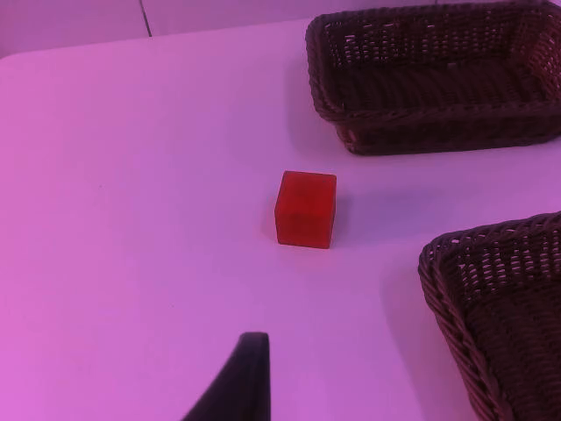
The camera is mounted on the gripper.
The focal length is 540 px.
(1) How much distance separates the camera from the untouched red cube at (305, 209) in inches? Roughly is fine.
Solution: 18
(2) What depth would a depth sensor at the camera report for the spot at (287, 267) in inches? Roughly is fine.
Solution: 19
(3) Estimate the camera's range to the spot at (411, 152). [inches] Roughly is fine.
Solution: 22
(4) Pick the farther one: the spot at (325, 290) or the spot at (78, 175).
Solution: spot at (78, 175)
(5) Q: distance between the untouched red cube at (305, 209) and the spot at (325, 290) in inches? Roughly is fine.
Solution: 3
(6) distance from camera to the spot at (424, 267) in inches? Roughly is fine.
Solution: 16
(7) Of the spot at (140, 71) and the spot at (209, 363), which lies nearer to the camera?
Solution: spot at (209, 363)
